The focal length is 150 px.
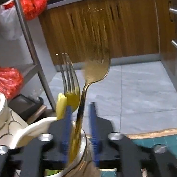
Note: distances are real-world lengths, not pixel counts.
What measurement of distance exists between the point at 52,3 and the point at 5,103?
59.26 inches

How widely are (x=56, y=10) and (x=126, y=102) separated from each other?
1.099 metres

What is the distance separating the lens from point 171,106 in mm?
906

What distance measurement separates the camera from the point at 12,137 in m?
0.140

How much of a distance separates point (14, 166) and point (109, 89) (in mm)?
1206

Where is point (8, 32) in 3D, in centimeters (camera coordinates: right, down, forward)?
(-54.2, -37.2, 84.3)

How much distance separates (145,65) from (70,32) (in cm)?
84.5

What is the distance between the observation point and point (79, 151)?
0.119 m

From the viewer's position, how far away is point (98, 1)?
1.201m

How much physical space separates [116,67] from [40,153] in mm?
1529

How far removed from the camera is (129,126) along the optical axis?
878mm

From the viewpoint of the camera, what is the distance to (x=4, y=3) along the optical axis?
0.661 m

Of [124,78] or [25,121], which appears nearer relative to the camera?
[25,121]

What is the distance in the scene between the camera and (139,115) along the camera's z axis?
935mm

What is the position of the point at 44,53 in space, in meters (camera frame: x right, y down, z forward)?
(-0.482, -0.373, 1.526)

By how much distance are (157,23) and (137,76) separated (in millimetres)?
563

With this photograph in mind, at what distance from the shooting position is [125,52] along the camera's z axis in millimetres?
1448

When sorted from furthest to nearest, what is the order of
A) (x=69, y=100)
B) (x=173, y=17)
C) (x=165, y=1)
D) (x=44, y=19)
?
1. (x=44, y=19)
2. (x=165, y=1)
3. (x=173, y=17)
4. (x=69, y=100)

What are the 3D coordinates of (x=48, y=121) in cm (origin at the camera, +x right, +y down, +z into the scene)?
(-4.5, 3.8, 16.2)

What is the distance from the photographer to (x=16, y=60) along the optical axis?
42.68 inches

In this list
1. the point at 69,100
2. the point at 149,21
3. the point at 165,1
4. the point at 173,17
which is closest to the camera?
the point at 69,100

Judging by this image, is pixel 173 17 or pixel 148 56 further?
pixel 148 56

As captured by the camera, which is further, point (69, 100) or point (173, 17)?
point (173, 17)
